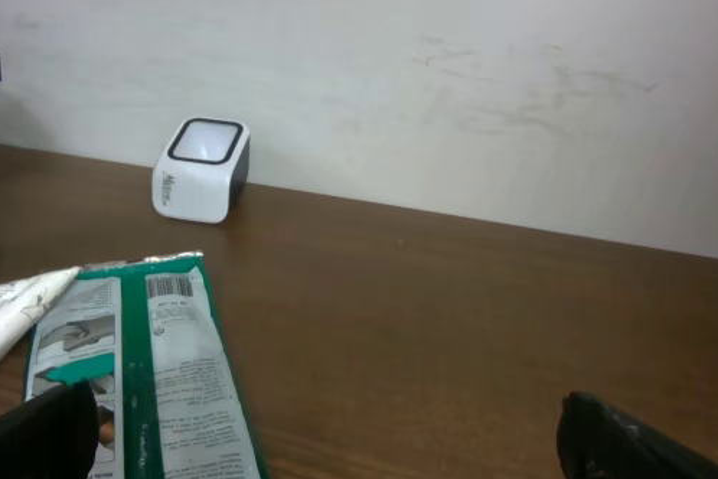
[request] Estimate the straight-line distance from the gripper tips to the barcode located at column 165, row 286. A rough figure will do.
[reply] 33 cm.
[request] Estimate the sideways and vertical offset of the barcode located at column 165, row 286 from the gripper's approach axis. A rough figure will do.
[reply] Left 13 cm, down 13 cm.
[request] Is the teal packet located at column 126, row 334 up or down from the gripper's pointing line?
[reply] Down.
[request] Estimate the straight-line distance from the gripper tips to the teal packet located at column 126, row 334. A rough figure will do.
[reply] 29 cm.
